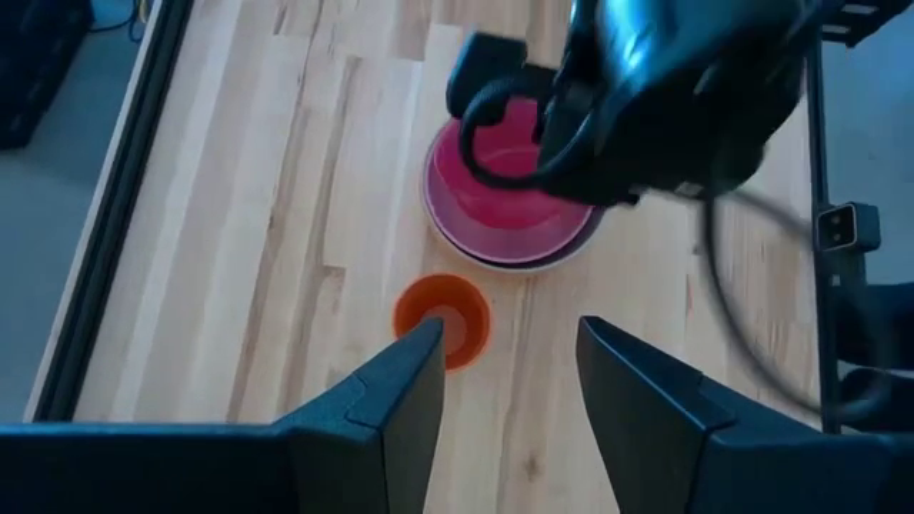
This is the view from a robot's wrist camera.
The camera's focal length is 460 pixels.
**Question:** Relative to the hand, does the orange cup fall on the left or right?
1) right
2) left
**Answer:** 2

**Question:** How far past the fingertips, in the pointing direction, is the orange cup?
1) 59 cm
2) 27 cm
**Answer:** 2

